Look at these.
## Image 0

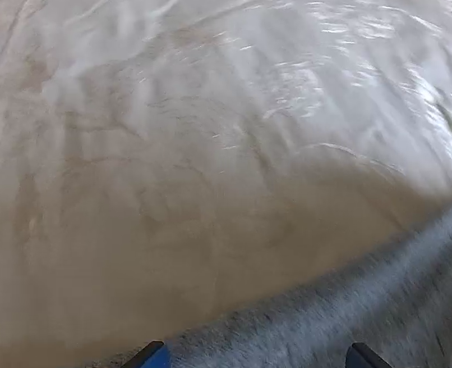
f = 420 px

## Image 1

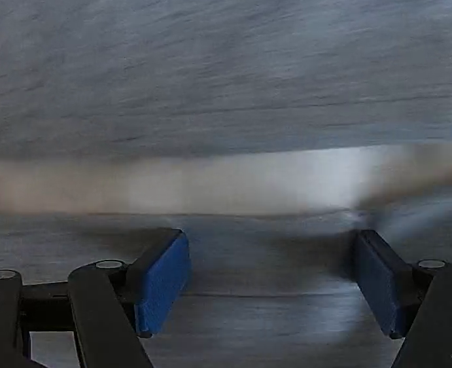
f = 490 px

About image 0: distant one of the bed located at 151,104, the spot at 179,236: the bed located at 151,104
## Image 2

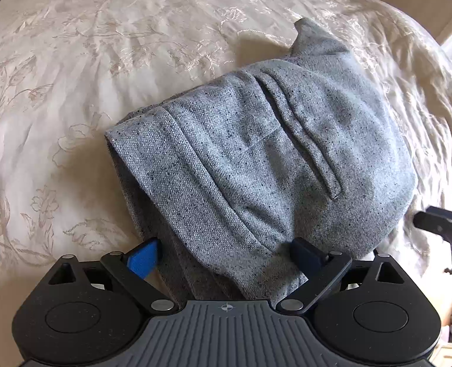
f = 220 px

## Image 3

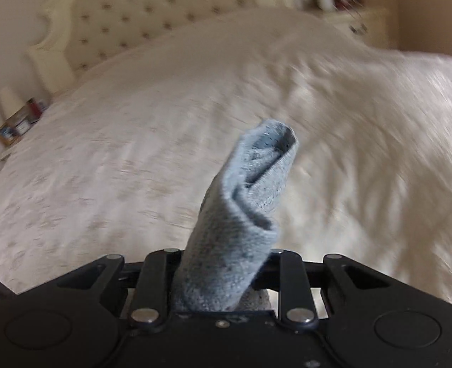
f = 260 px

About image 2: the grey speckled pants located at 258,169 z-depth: 0.13 meters
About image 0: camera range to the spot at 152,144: 0.24 meters
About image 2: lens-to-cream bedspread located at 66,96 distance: 0.17 meters
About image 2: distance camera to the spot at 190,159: 0.12 meters
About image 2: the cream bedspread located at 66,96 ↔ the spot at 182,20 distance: 0.18 meters
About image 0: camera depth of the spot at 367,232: 0.23 meters
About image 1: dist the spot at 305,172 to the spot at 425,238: 0.04 meters
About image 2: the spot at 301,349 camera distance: 0.04 meters
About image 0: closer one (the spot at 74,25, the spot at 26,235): the spot at 26,235
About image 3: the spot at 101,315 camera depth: 0.05 meters
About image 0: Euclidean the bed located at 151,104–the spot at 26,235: 0.11 meters
